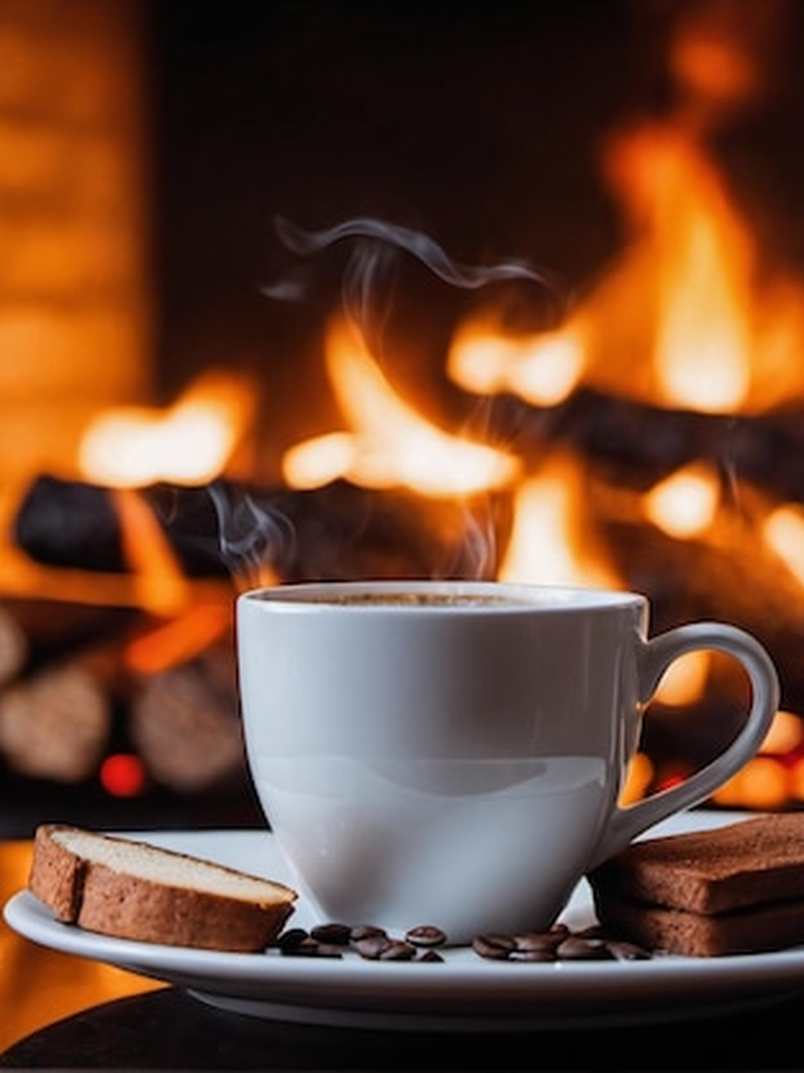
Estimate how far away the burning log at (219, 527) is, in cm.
189.6
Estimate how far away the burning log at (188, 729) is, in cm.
191.9
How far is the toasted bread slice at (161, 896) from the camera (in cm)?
58.9
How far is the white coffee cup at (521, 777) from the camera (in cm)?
61.8
